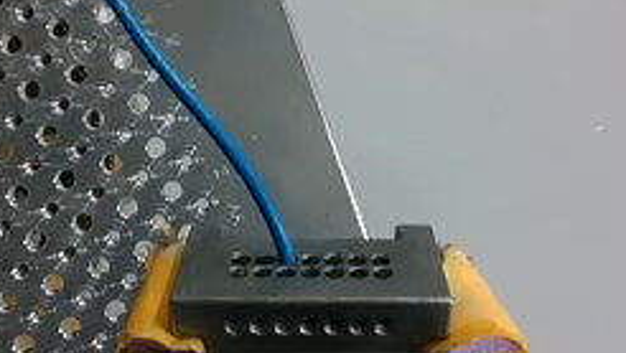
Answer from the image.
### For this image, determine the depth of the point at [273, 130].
roughly 33.0 centimetres

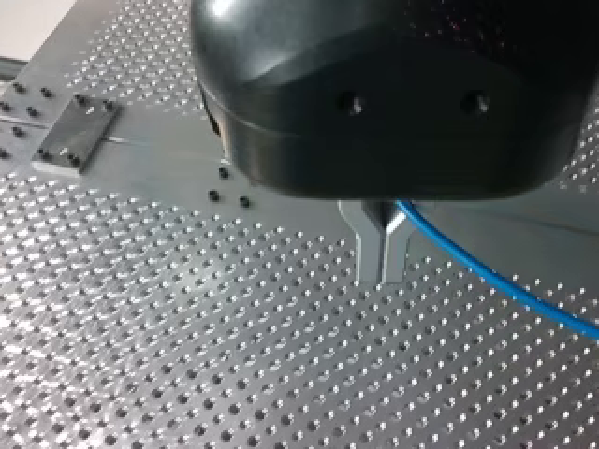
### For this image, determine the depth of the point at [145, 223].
roughly 53.2 centimetres

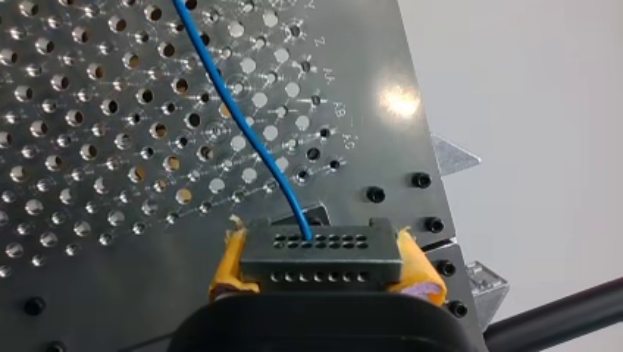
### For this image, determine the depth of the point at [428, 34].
roughly 27.7 centimetres

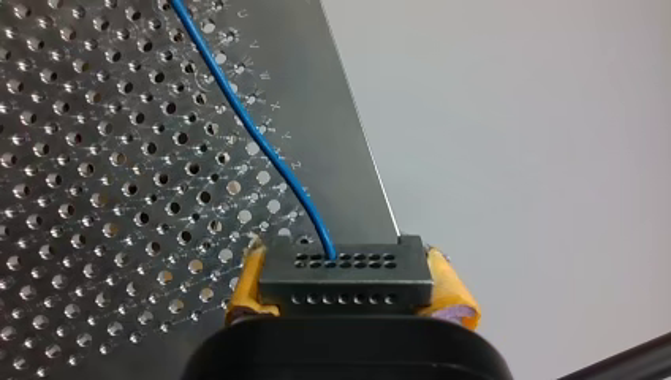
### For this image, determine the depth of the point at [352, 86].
roughly 32.4 centimetres

